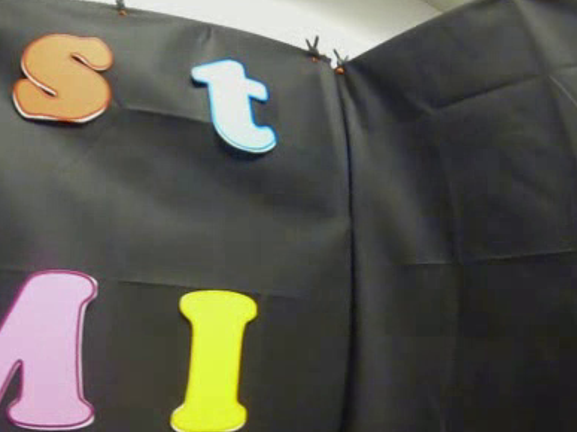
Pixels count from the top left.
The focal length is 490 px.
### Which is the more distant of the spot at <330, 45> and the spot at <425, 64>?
the spot at <330, 45>

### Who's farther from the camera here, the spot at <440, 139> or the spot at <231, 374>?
the spot at <440, 139>

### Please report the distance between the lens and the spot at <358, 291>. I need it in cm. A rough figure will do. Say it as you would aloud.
one hundred thirteen centimetres

